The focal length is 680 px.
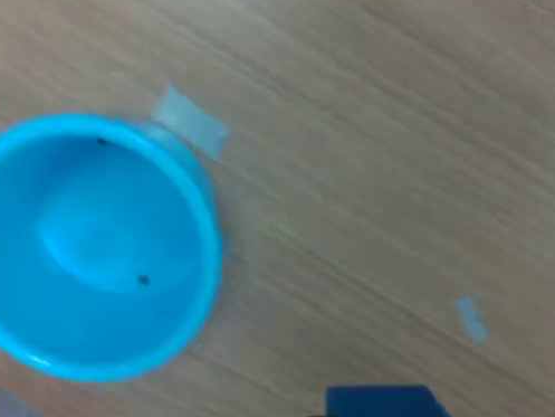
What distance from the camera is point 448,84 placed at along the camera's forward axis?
302mm

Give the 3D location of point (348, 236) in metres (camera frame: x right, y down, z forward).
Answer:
(0.033, 0.013, 0.320)

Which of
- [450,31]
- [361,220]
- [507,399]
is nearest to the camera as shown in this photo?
[450,31]

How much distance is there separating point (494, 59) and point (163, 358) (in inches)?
7.33

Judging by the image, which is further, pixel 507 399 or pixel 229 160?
pixel 507 399

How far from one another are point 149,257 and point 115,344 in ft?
0.180

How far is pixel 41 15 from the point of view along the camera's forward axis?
298 mm

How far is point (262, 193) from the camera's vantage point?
0.315 m

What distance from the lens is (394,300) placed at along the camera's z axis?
0.327 metres

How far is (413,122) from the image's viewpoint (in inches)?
12.06

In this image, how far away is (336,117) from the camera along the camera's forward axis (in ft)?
1.005

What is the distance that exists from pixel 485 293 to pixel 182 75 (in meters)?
0.172

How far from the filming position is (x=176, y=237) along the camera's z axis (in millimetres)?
315

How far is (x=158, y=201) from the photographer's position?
311 mm

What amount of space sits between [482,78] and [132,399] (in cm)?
22.6

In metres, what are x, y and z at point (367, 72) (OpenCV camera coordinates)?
(0.039, -0.059, 0.301)

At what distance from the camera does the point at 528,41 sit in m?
0.297

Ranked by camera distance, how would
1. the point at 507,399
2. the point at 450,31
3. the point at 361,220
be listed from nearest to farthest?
the point at 450,31 < the point at 361,220 < the point at 507,399

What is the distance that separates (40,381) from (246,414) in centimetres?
10.5

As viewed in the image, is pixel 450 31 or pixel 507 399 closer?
pixel 450 31

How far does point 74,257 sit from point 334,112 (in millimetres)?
138

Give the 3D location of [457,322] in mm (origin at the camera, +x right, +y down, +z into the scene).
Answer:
(86, 54, 329)
